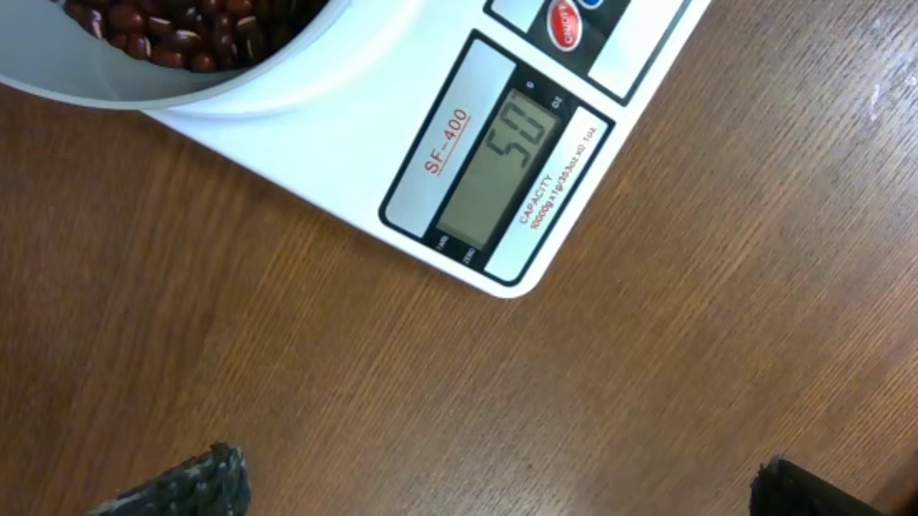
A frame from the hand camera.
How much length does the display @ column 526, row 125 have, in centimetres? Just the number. 5.1
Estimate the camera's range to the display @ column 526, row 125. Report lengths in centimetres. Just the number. 17.9
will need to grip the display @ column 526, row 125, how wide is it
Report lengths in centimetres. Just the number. 1.8
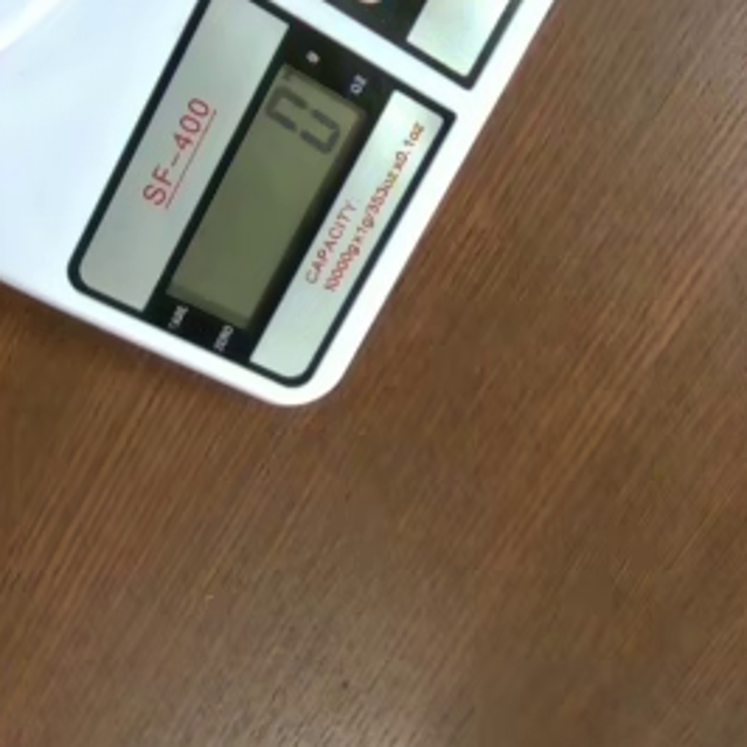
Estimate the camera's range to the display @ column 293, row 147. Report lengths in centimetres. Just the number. 18.6
